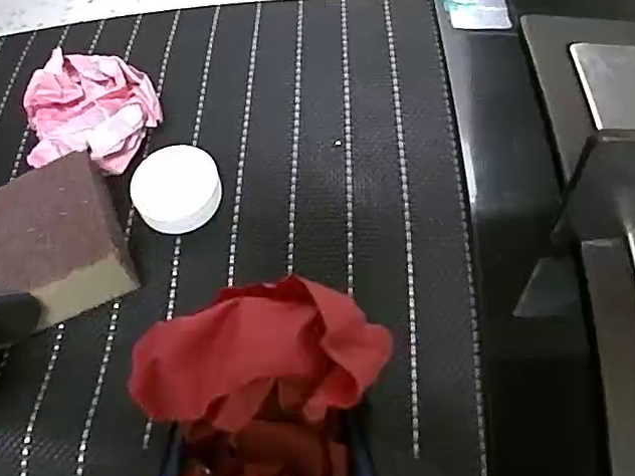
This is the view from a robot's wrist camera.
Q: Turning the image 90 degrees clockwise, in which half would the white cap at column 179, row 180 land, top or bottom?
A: Top
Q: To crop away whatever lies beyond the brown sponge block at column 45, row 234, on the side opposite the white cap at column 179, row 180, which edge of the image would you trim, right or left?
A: Left
